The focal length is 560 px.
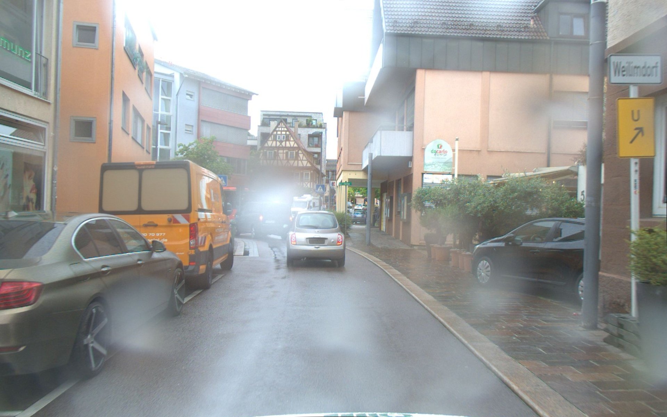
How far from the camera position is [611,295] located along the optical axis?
7.46 meters

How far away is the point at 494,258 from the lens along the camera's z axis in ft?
36.9

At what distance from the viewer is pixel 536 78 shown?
2373cm

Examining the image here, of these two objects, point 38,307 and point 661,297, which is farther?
point 661,297

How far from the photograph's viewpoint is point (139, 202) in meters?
9.69

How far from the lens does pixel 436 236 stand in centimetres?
1950

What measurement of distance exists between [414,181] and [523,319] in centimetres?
1630

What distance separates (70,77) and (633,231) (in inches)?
665

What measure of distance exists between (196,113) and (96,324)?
164 ft

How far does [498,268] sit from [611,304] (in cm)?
371

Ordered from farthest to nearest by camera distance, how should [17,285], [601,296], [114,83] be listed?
[114,83] → [601,296] → [17,285]

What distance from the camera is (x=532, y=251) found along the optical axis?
6.48 m

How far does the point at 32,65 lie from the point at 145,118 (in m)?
15.7

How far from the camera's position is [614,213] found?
761 centimetres

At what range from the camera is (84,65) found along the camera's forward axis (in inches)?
694

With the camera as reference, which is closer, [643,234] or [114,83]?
[643,234]

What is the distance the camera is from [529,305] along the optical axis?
8.92 metres

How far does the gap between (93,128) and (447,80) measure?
551 inches

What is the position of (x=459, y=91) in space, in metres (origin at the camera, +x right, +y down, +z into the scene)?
(5.09, -4.58, 23.70)

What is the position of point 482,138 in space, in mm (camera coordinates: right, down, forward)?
(6036, -2660, 23658)

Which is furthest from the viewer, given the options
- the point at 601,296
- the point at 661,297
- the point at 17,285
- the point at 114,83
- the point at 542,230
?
the point at 114,83

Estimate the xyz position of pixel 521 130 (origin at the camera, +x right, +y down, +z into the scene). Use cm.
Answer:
(773, -302, 2374)

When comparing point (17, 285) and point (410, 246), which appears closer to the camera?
point (17, 285)
